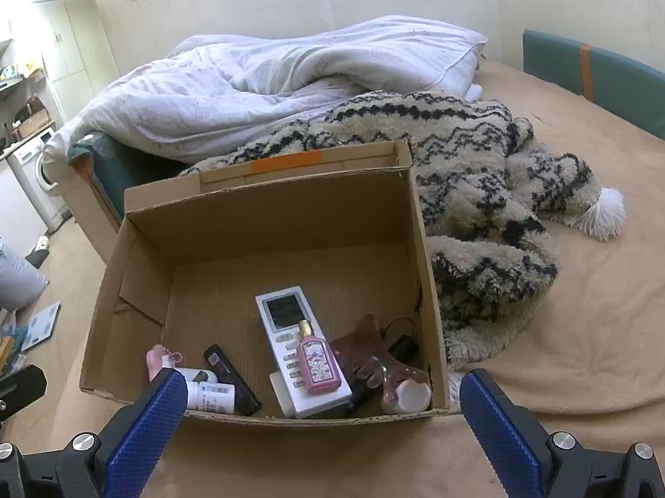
### Is the pink perfume bottle too wide for gripper fingers that max out at 0.52 inches? Format: JSON
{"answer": true}

### In camera terms, the target is the cardboard box at pixel column 333, row 223: what left/right, up/down and forward/back move should the pink perfume bottle at pixel column 321, row 374 make to get there? Answer in inches. Positive means left and up and forward. Format: JSON
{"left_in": -0.4, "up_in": 4.7, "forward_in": 3.3}

